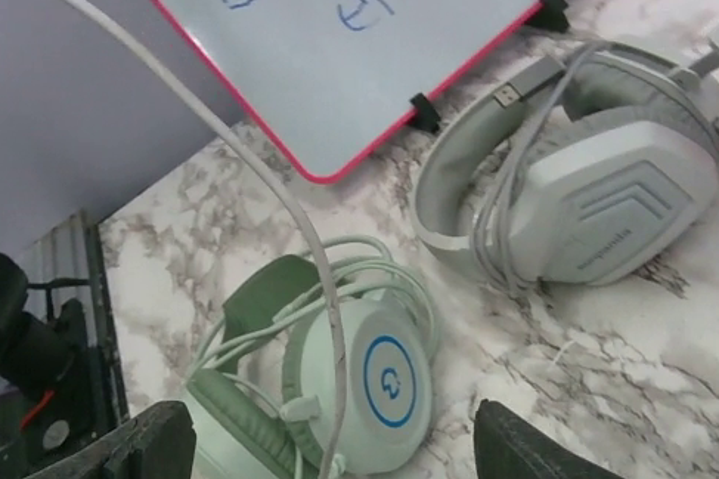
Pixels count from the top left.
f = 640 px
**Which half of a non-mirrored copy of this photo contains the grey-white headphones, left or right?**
Right

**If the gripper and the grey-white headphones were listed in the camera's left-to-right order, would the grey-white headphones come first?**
No

